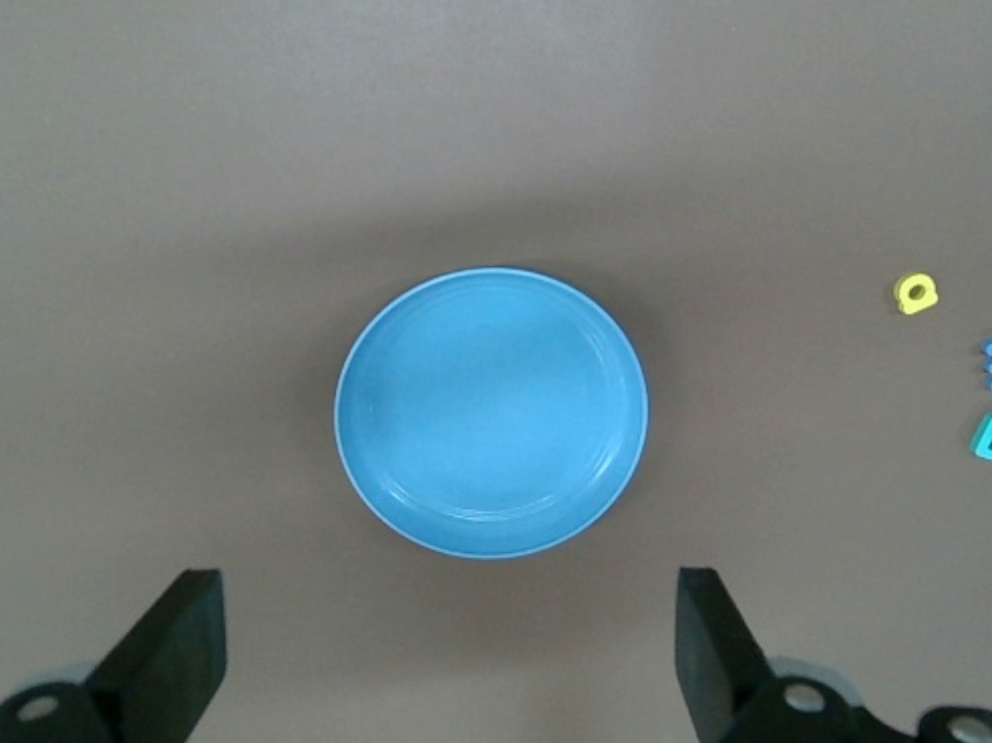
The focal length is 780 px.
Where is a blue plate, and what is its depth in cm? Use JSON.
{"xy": [491, 389], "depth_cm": 51.1}
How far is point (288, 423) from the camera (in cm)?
51.3
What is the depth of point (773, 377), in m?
0.524
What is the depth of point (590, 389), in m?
0.513
